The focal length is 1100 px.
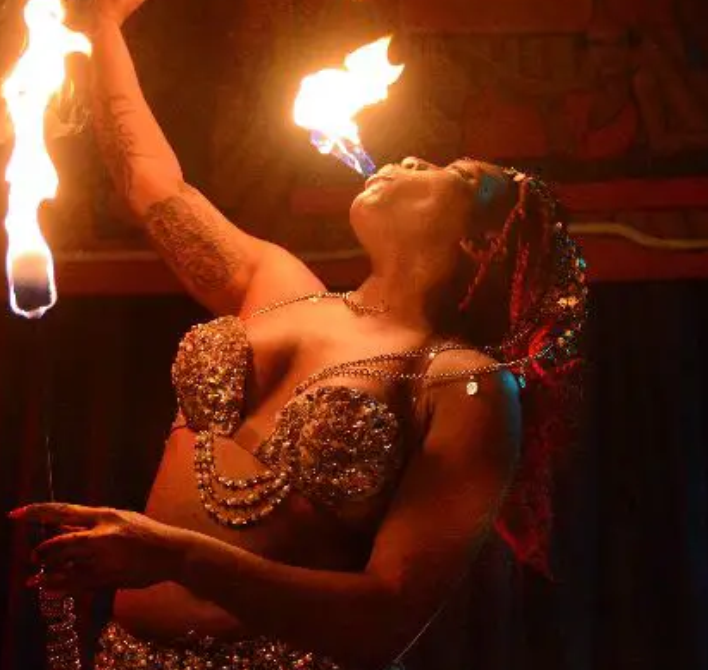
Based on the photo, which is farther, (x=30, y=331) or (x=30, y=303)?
(x=30, y=331)

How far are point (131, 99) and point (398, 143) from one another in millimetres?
1025

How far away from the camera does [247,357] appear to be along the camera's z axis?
183 centimetres

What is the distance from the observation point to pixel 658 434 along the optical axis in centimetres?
283

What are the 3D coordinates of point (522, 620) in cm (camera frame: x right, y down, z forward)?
(41, 70, 274)

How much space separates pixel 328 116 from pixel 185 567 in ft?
3.41

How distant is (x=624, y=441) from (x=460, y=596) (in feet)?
1.88

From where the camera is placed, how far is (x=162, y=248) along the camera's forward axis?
206 centimetres

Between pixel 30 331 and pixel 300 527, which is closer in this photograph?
pixel 300 527

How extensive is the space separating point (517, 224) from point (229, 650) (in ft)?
3.02

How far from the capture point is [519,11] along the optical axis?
3074mm

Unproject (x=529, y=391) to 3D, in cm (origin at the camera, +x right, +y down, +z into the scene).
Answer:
(32, 10, 205)

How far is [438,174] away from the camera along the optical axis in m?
1.98

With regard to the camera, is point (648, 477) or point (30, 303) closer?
point (30, 303)

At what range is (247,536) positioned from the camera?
1.67m

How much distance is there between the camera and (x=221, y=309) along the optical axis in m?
2.08

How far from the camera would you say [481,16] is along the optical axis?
3.07m

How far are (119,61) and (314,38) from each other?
111 cm

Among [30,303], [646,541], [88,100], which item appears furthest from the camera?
[646,541]

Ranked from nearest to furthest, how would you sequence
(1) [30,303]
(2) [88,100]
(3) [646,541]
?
(1) [30,303] < (2) [88,100] < (3) [646,541]

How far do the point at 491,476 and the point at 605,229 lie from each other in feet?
4.48

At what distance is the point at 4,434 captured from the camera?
302 cm

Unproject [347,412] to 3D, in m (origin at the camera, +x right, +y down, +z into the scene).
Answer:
(-0.01, 0.12, 1.66)
